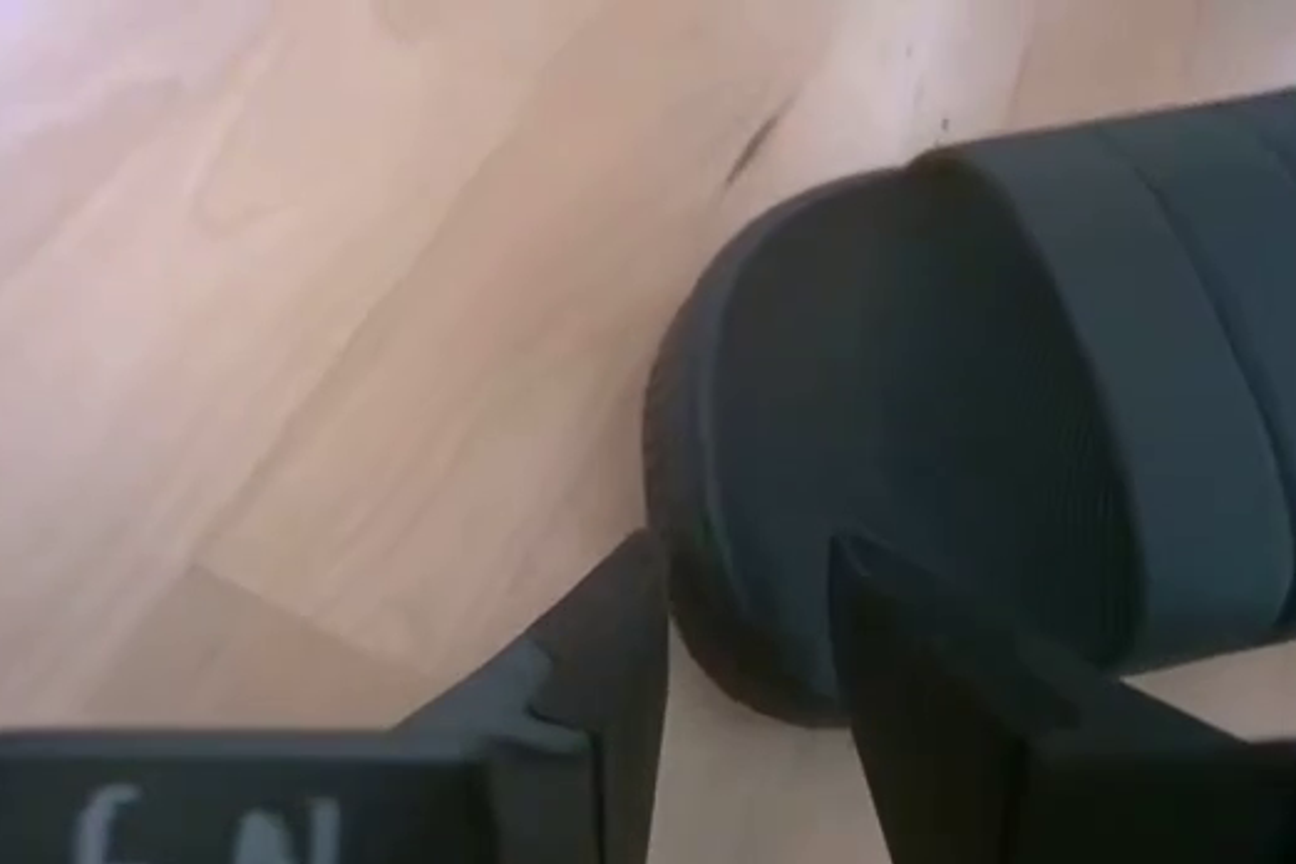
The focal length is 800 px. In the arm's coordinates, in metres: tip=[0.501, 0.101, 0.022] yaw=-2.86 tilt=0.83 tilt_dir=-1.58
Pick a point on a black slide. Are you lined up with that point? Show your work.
Black slide: at (1081, 423)
Spot straight below the gripper: (716, 588)
Offset right in the image ≈ 0.042 m
Offset up in the image ≈ 0.019 m
Image right, in the arm's axes = (cos(yaw), sin(yaw)) = (cos(-2.86), sin(-2.86)) = (-0.961, -0.278)
Image up, in the arm's axes = (-sin(yaw), cos(yaw)) = (0.278, -0.961)
Move = offset right * image right + offset up * image up = 0.042 * (-0.961, -0.278) + 0.019 * (0.278, -0.961) = (-0.035, -0.030) m
Target = tip + move = (0.501, 0.101) + (-0.035, -0.030) = (0.466, 0.071) m
Distance to move = sqrt((-0.035)^2 + (-0.030)^2) = 0.046 m
Lined up (within 0.02 m)? 0.046 >= 0.02, so no
